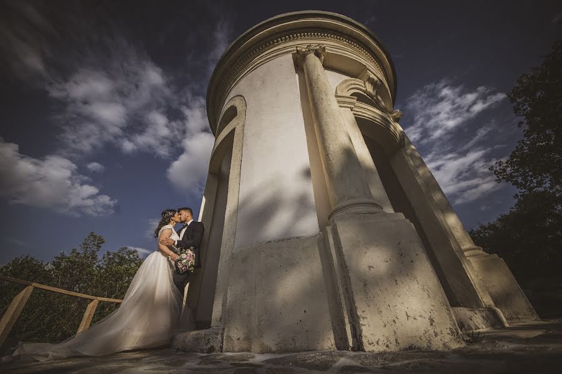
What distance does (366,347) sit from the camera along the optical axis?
178 cm

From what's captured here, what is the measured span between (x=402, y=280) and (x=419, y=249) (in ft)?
1.18

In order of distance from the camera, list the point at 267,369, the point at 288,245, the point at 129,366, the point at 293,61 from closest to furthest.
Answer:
1. the point at 267,369
2. the point at 129,366
3. the point at 288,245
4. the point at 293,61

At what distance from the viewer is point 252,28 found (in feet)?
19.5

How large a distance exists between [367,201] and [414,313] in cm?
117

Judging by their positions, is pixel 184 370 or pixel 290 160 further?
pixel 290 160

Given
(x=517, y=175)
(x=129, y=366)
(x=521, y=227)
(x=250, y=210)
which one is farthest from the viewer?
(x=521, y=227)

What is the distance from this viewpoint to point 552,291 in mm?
8883

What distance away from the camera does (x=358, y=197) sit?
2664mm

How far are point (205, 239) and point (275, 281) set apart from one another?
130 inches

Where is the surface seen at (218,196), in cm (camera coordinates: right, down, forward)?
(-179, 26, 632)

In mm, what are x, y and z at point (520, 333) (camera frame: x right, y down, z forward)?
(2305, 1410, 2127)

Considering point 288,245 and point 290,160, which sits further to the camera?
point 290,160

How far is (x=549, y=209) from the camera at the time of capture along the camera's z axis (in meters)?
14.7

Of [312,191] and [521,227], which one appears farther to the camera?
[521,227]

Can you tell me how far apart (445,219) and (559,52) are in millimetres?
9763

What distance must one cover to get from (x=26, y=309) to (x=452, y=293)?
2310 cm

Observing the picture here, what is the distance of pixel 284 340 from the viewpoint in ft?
7.29

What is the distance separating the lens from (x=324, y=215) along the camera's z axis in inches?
120

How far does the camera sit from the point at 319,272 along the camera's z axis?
247 centimetres

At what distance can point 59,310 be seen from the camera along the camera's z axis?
15391 mm

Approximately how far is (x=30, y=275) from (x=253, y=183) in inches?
1163

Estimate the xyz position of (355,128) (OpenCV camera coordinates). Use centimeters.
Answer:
(140, -110, 416)
